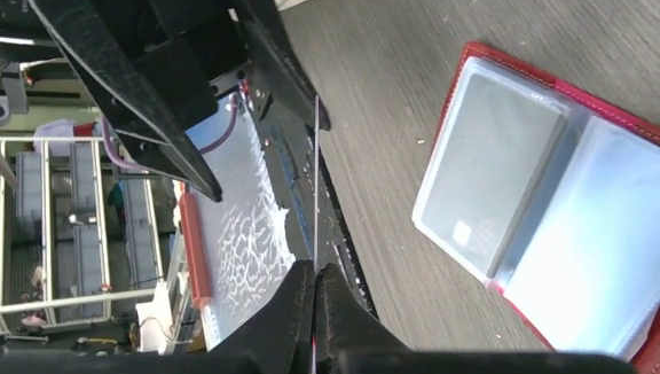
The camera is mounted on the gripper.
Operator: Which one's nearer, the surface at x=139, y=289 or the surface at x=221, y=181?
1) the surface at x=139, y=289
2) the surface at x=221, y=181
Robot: 2)
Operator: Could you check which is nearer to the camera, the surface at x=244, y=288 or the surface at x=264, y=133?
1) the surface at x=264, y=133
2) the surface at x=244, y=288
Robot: 1)
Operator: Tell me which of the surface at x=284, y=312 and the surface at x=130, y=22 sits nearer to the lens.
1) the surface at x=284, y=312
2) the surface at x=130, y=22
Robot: 1)
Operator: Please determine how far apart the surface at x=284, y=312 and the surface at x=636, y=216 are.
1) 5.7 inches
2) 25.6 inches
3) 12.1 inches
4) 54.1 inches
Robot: 1)
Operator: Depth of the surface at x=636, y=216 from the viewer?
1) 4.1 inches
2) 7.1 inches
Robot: 2)
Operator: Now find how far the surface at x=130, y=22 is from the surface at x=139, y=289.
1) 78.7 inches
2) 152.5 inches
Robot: 2)
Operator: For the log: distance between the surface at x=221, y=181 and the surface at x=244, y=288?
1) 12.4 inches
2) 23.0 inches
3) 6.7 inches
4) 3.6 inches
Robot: 3)
